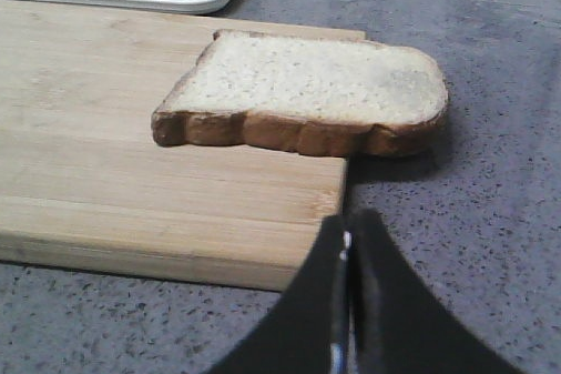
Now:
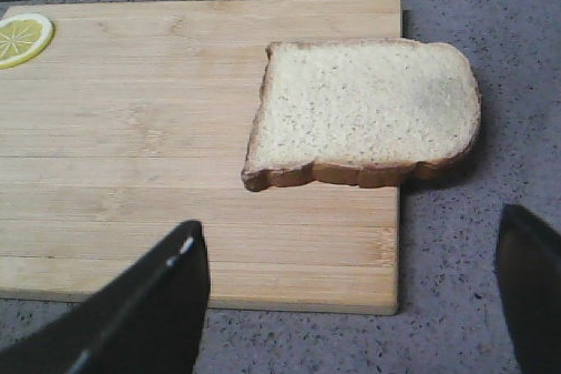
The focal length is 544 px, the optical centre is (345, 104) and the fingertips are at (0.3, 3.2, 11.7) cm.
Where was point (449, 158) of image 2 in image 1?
[411, 125]
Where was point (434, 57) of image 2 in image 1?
[398, 55]
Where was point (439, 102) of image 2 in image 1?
[402, 85]
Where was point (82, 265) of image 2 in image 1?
out of view
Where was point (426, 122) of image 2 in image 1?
[386, 97]
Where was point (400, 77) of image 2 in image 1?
[360, 64]
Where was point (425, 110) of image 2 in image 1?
[385, 89]
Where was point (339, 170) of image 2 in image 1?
[277, 124]
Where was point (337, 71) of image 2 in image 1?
[290, 54]
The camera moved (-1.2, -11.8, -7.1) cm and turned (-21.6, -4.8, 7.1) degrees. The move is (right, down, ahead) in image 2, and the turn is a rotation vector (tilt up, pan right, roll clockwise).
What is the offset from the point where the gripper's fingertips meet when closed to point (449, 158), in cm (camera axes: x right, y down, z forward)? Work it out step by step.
Match in image 1: (411, 125)
Lens distortion: small
Corrected for the turn = (411, 125) rotated by (21.6, 4.8, -7.1) degrees = (453, -101)
Parallax in y = -101 - 158 = -259 px
Pixels from centre = -101 - 104 = -205 px
Depth = (focal length · move down - pixels from centre · move ahead) / parallax = (544 · (-11.8) - (-205) · (-7.1)) / (-259) = (-6419.2 - 1455.5) / (-259) = -7874.7 / (-259) = 30.4 cm
Right of the camera = (x - centre x) · depth / focal length = (449 - 345) · 30.4 / 544 = 5.8 cm
Down from the camera = (y - centre y) · depth / focal length = (158 - 104) · 30.4 / 544 = 3.0 cm
Offset = (right, down, depth) - fingertips = (5.8, 3.0, 30.4) - (0.3, 3.2, 11.7) = (5.5, -0.2, 18.7) cm
If I closed now, would that point be between the fingertips? no
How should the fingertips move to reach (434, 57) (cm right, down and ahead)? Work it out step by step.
Match in image 1: (398, 55)
Lens distortion: small
Corrected for the turn = (398, 55) rotated by (21.6, 4.8, -7.1) degrees = (433, -182)
Parallax in y = -182 - 57 = -239 px
Pixels from centre = -182 - 104 = -286 px
Depth = (focal length · move down - pixels from centre · move ahead) / parallax = (544 · (-11.8) - (-286) · (-7.1)) / (-239) = (-6419.2 - 2030.6) / (-239) = -8449.8 / (-239) = 35.4 cm
Right of the camera = (x - centre x) · depth / focal length = (434 - 345) · 35.4 / 544 = 5.8 cm
Down from the camera = (y - centre y) · depth / focal length = (57 - 104) · 35.4 / 544 = -3.1 cm
Offset = (right, down, depth) - fingertips = (5.8, -3.1, 35.4) - (0.3, 3.2, 11.7) = (5.5, -6.3, 23.7) cm
If I closed now, would that point be between the fingertips? no
